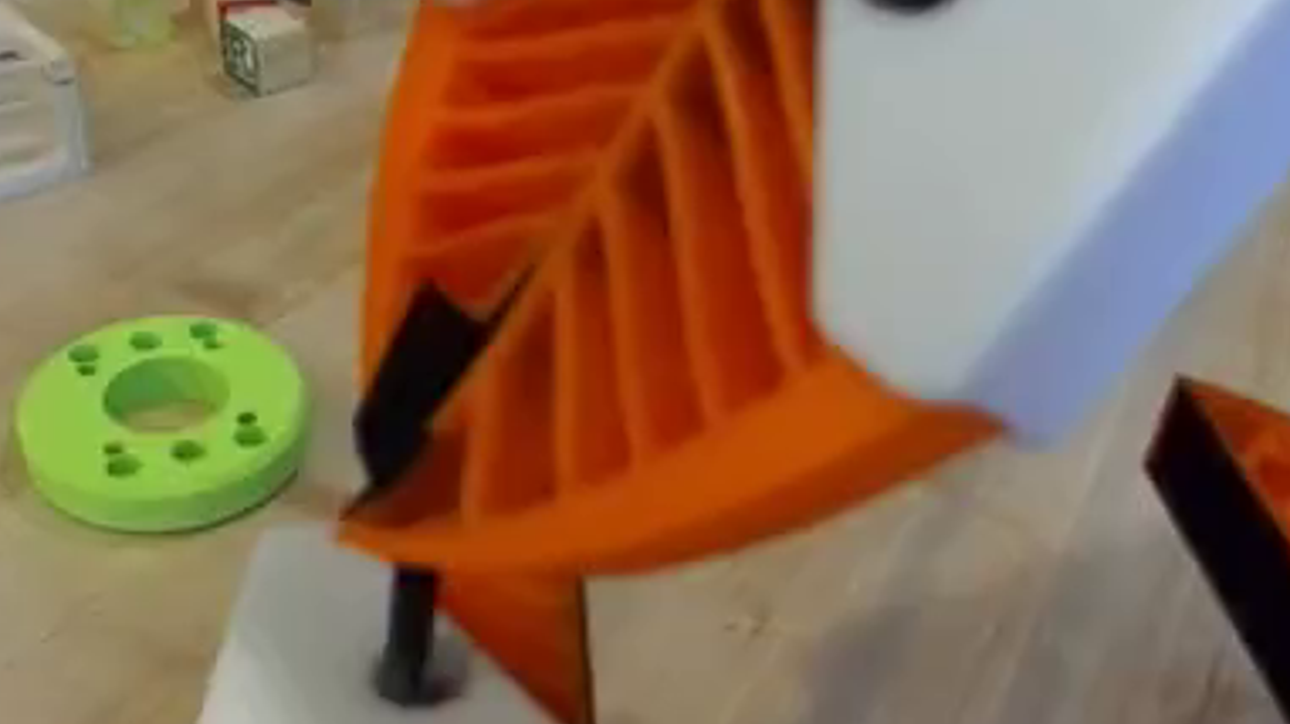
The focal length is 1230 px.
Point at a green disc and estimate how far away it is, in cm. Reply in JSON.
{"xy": [164, 407], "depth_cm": 40.9}
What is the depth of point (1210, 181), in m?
0.103
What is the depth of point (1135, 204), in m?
0.097
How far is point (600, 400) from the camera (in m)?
0.135
